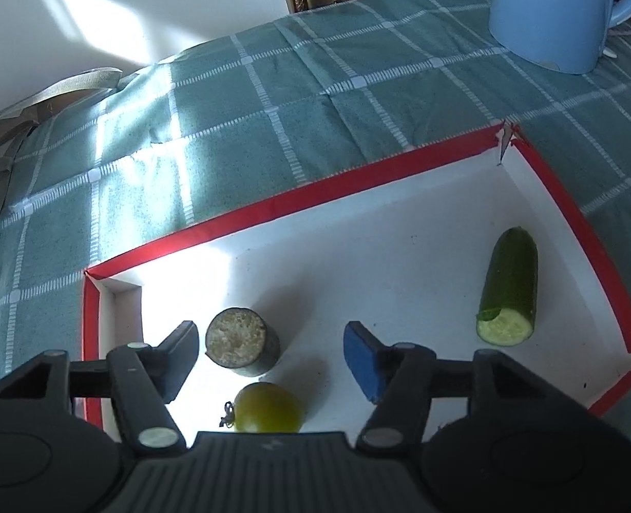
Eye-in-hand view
Can you tell if the point at <313, 140> is closer to the camera than the point at <452, 279>? (yes/no)
No

Locate the red-rimmed white tray with one point.
<335, 189>

Point to a green tomato.
<267, 407>

